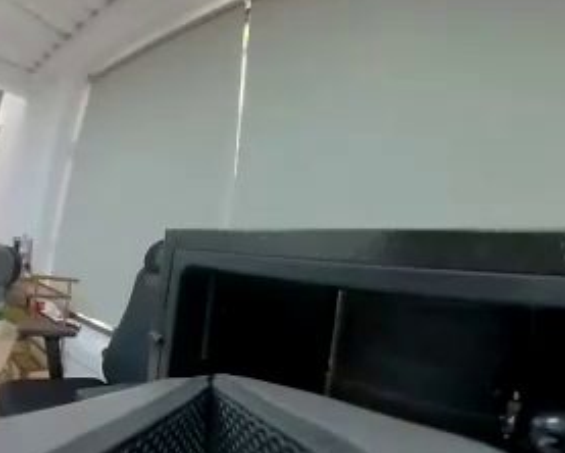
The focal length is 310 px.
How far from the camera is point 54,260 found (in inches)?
82.77

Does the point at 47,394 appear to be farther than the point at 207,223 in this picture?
No

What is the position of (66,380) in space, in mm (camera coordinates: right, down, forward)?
(-778, 587, 894)

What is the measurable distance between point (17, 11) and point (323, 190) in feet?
9.25

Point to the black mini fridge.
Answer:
(382, 325)

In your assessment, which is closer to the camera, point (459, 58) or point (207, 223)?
point (459, 58)

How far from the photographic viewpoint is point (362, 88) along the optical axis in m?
1.24

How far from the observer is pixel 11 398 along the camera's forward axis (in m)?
0.66

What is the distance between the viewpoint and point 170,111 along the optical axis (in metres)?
1.73

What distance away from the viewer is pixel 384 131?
118.2 centimetres

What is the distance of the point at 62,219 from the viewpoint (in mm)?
2163

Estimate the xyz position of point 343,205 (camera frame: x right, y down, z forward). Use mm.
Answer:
(238, -83, 1216)

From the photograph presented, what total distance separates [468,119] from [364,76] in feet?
1.47

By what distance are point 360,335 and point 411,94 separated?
104.2cm

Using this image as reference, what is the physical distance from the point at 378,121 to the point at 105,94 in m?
2.13

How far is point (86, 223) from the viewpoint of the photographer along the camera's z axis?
1.97 metres

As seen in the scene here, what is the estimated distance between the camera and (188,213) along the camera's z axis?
5.088 ft

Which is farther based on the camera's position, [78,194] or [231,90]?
[78,194]
